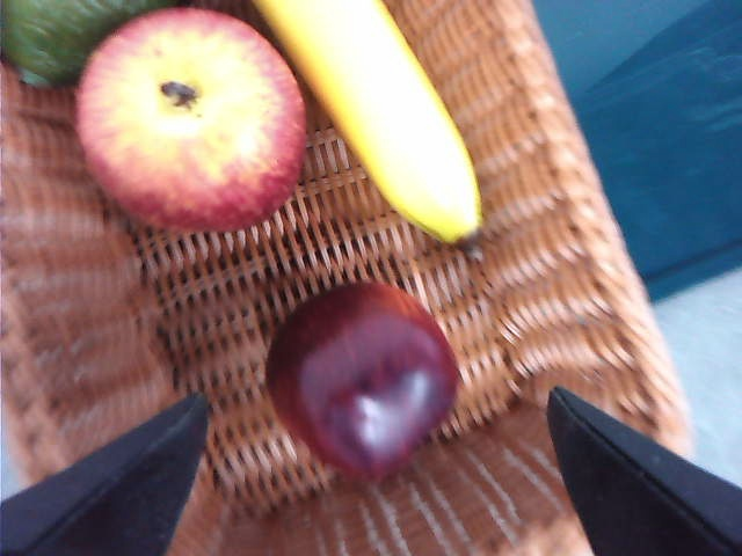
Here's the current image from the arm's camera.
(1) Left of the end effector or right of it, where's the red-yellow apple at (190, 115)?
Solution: Left.
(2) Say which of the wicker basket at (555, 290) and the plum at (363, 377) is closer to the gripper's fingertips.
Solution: The plum.
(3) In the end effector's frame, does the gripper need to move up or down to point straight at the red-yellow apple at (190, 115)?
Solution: Up.
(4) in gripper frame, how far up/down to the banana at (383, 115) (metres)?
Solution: Up: 0.060 metres.
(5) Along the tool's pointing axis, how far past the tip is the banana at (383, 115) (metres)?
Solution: About 0.088 metres.
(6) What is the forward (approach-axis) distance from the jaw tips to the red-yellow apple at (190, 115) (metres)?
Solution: About 0.051 metres.
